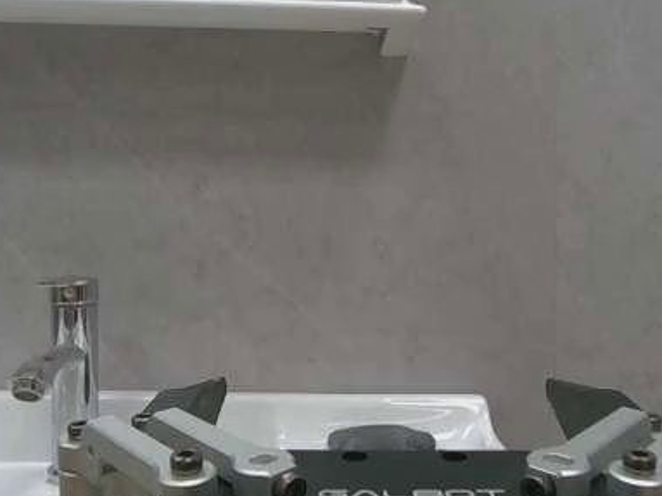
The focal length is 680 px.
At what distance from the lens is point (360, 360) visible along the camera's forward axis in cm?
71.9

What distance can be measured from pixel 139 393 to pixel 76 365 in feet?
0.333

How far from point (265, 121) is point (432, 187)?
191 millimetres

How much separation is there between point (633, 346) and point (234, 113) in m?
0.498

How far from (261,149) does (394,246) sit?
0.572 ft

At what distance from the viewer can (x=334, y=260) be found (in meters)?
0.717

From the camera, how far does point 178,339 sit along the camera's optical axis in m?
0.715

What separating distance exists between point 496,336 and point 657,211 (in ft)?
0.732

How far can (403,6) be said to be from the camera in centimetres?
60.1

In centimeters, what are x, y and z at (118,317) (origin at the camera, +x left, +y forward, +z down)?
(22.1, 71.4, 7.2)

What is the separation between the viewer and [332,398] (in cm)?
70.3

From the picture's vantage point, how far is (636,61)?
0.721 metres

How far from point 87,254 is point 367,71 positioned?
352mm

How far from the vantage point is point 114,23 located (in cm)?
65.2

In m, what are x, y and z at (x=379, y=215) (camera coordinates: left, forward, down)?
(-0.052, 0.718, -0.035)

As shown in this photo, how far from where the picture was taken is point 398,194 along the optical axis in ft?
2.355

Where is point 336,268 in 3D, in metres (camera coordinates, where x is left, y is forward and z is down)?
(-0.006, 0.717, 0.022)

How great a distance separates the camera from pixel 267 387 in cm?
71.6
